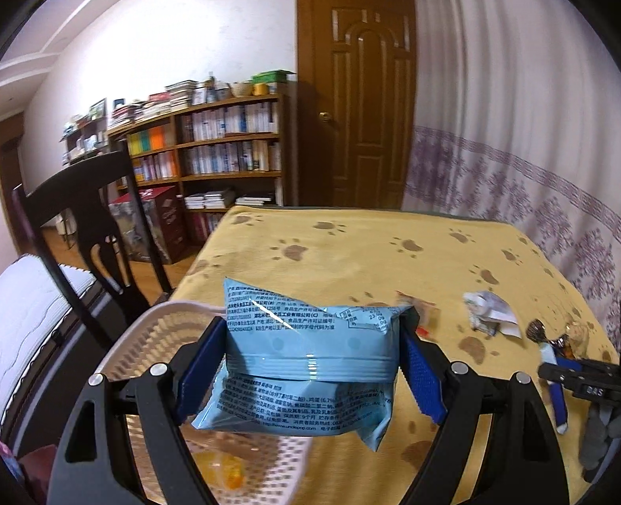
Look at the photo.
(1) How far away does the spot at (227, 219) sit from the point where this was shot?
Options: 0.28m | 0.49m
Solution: 0.49m
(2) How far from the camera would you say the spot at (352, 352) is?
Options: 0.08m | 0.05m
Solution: 0.08m
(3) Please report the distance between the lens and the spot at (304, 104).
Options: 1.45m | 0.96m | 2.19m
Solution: 1.45m
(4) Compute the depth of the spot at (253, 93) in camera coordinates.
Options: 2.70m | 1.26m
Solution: 1.26m
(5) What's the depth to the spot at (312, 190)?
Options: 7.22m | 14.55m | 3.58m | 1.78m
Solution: 1.78m
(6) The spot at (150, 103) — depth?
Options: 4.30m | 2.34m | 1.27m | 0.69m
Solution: 1.27m
